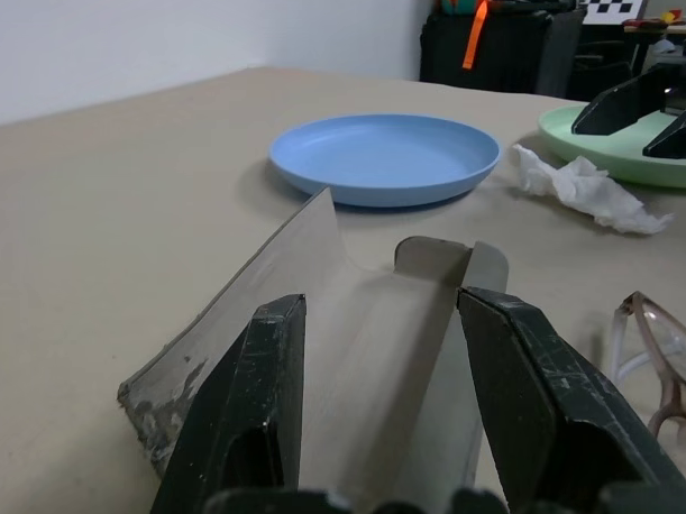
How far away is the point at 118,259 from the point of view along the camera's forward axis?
257 millimetres

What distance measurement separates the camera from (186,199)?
32.6cm

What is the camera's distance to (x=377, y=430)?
0.504ft

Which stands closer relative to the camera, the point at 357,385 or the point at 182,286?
the point at 357,385

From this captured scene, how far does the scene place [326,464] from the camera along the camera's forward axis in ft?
0.47

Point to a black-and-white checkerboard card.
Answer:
(615,0)

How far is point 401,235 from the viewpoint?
0.28 metres

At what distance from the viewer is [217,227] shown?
0.29 metres

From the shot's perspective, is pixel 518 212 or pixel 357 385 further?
pixel 518 212

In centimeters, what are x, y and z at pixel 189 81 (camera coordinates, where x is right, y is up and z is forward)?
(-25.3, 29.0, 72.0)

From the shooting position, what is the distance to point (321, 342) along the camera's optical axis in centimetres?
19.0

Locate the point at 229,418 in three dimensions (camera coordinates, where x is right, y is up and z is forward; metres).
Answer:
(-0.016, -0.023, 0.062)

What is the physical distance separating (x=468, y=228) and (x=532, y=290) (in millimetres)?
73

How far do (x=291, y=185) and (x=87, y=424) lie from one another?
225 mm

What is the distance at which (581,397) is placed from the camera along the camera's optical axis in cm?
6.3

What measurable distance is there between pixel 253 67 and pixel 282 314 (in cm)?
82.0

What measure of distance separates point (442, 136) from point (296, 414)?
37.5 centimetres

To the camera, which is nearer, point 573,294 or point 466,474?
point 466,474
